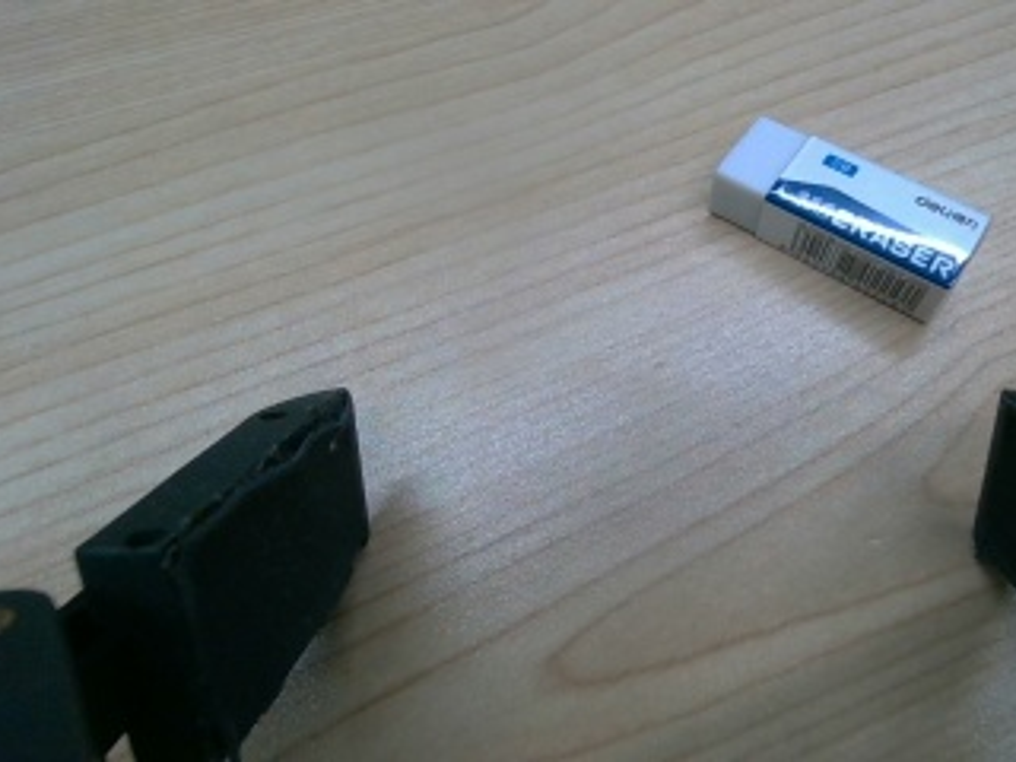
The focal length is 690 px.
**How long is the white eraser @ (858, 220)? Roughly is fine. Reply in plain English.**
4 cm end to end.

